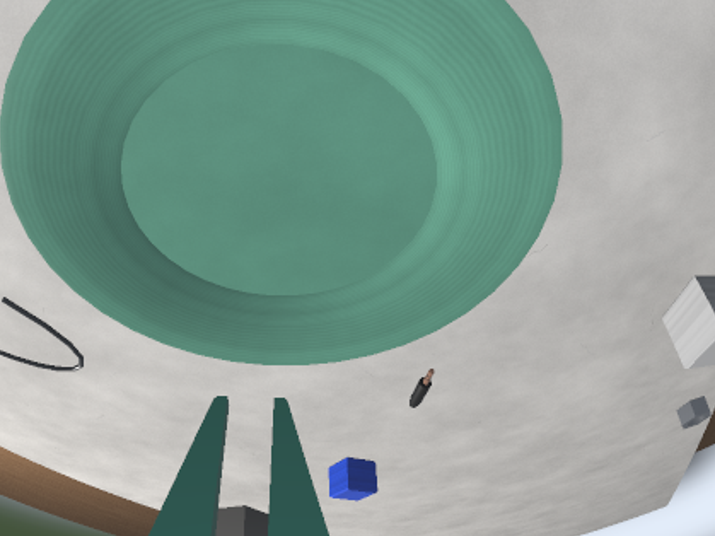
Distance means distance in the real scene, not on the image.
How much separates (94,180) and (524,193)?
0.155 metres

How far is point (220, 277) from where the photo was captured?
0.204 m

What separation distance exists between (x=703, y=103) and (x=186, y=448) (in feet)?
1.320

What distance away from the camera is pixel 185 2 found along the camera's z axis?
0.366 ft

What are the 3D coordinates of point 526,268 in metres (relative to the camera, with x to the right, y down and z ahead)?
(0.080, 0.000, 0.221)

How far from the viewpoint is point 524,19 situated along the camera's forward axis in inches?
5.25

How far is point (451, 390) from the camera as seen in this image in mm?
305

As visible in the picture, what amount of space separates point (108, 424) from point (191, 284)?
0.657 feet

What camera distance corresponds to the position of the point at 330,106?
149 millimetres

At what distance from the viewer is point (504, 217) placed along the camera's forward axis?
0.588 feet

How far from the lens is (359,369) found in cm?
27.7

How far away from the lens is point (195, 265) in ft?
0.646

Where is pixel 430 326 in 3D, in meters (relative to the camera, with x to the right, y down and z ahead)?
(0.034, 0.027, 0.225)

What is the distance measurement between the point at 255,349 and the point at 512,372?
0.165 metres
